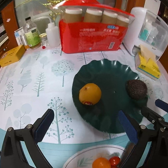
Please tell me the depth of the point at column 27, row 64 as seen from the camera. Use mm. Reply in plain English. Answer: Looks like 285 mm.
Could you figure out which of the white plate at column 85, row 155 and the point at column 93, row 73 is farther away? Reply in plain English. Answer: That's the point at column 93, row 73.
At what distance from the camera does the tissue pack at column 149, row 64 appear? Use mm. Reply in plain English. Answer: 246 mm, roughly.
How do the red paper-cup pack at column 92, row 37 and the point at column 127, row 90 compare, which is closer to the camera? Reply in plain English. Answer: It looks like the point at column 127, row 90 is nearer.
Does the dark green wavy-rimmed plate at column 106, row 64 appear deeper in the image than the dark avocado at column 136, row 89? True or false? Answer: true
